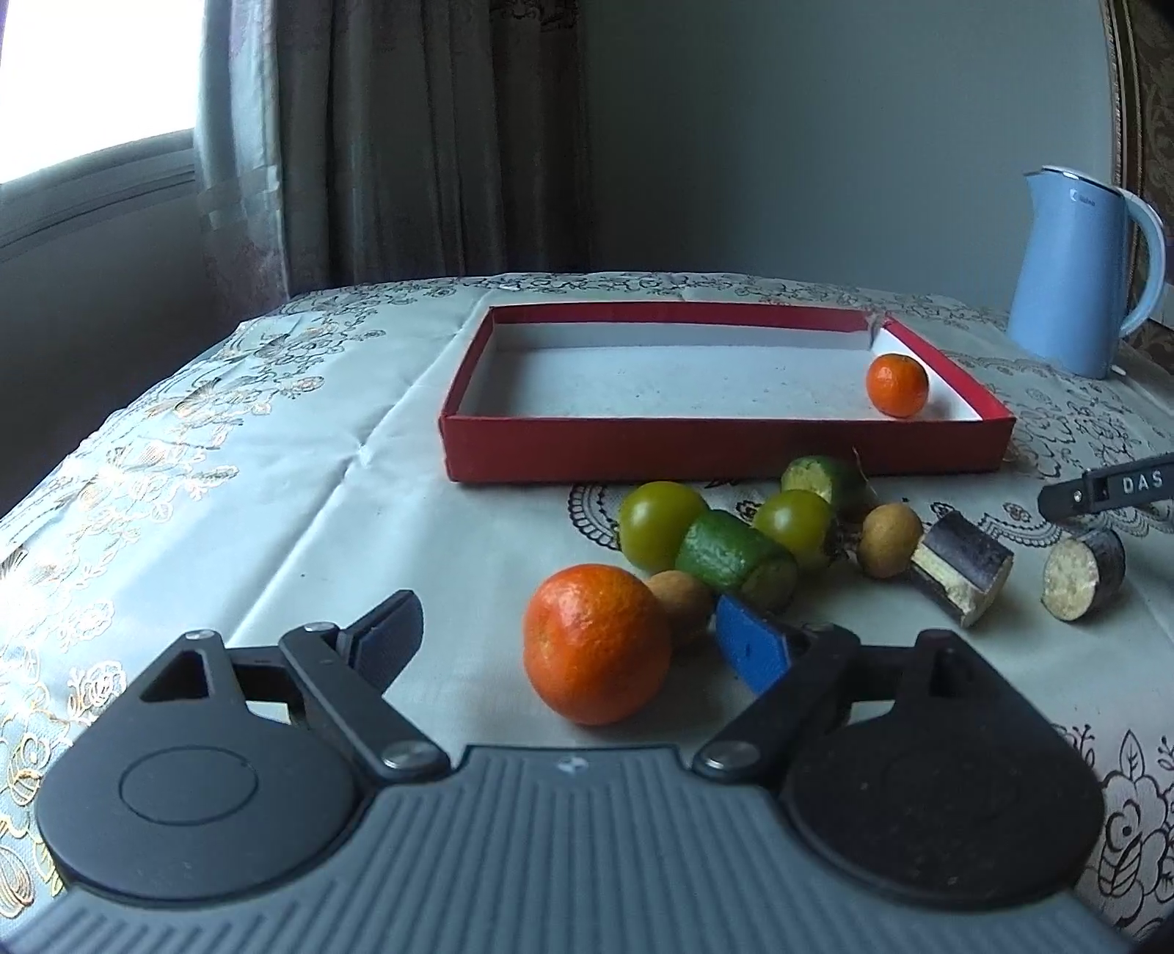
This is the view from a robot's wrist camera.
Estimate the camera's range to the shallow red box. Tell me briefly. Answer: About 13.1in from the camera.
How broad is the large orange at column 596, row 647? Tell me briefly. Answer: 1.6in or so.
